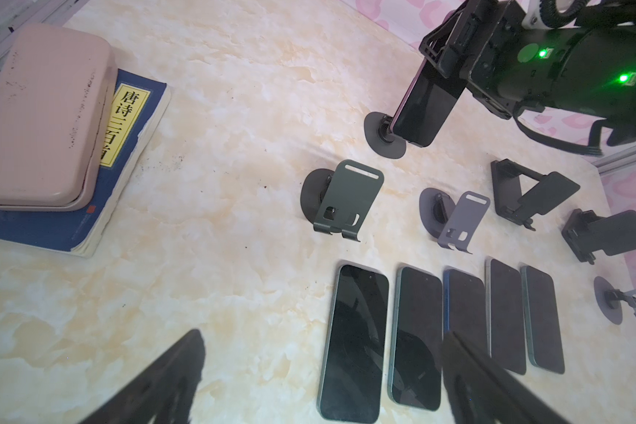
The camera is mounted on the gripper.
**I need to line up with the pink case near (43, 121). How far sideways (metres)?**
left: 0.227 metres

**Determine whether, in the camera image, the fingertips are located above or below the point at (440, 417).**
above

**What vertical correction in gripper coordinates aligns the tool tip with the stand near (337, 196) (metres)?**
down: 0.028 metres

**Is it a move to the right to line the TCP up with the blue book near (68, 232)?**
no

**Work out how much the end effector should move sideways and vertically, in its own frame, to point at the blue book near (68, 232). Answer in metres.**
left: 0.212 metres, then down: 0.025 metres

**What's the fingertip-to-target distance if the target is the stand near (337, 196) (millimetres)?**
187 millimetres

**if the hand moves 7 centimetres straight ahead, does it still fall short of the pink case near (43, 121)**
yes

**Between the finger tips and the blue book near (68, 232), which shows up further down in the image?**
the finger tips

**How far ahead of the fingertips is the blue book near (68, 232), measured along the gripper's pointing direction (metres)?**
0.117 metres

